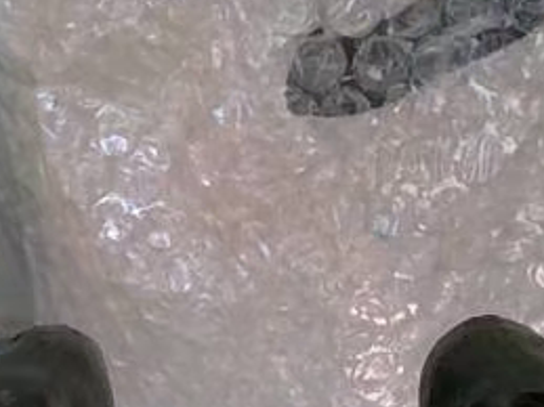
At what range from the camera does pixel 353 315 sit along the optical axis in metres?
0.198

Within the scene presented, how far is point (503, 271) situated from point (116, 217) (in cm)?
8.7

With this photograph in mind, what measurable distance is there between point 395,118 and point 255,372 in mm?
72

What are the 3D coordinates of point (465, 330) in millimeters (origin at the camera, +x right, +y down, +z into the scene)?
(23, 16, 104)

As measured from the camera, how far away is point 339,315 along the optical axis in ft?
0.649

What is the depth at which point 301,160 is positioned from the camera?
0.179 meters

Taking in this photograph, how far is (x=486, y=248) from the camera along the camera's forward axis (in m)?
0.190

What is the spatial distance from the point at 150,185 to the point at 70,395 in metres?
0.100

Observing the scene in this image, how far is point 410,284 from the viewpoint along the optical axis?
0.194m

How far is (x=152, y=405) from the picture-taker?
219mm

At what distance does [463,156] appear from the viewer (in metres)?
0.180

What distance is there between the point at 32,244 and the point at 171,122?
62mm

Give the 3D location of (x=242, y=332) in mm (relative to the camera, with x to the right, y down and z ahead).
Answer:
(-7, 31, 201)

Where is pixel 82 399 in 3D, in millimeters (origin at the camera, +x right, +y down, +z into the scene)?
(-22, 22, 94)

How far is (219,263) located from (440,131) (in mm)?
55

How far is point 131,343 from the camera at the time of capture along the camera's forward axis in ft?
0.687

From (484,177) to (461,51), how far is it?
0.028 m

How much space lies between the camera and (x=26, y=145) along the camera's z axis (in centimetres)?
19.3
